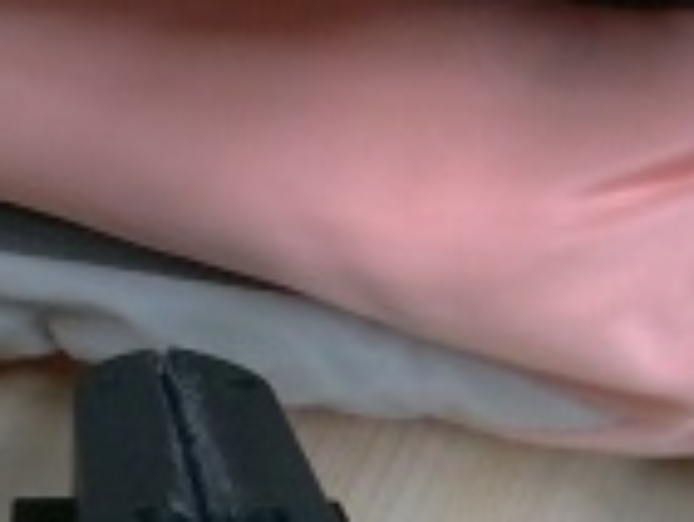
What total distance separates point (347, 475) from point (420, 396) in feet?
0.043

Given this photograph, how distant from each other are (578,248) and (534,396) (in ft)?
0.060

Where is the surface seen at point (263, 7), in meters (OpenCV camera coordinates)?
(-0.009, -0.025, 0.111)

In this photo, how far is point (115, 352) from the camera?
102 mm

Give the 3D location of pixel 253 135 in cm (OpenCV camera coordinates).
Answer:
(-1.0, -1.3, 11.0)

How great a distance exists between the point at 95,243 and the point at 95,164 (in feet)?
0.043

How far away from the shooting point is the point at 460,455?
0.132 m

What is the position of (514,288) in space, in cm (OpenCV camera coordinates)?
(1.6, 0.3, 11.4)

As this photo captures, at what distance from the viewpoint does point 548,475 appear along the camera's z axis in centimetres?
13.4

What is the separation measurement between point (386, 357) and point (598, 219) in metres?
0.028

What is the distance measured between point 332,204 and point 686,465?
59 millimetres

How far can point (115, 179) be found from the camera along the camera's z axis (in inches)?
4.25

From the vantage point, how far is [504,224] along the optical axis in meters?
0.114

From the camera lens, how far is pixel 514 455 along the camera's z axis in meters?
0.134

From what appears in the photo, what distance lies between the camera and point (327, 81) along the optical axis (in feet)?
0.368

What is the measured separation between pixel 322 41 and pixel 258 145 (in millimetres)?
12

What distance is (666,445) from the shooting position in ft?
0.423

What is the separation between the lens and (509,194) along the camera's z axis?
0.377 ft
